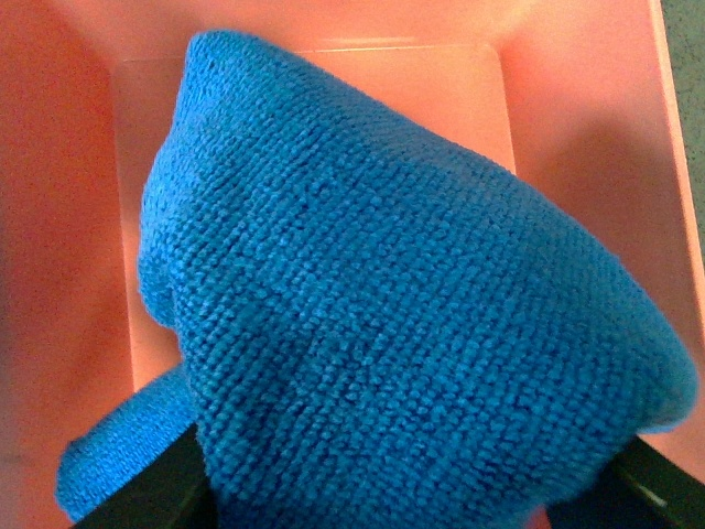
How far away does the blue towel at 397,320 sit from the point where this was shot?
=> approx. 6.7 centimetres
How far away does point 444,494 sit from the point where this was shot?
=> approx. 6.1 centimetres
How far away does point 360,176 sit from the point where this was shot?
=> approx. 7.7 centimetres
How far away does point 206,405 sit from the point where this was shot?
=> approx. 6.4 centimetres
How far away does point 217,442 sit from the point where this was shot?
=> approx. 6.3 centimetres
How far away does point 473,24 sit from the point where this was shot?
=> approx. 22.6 centimetres
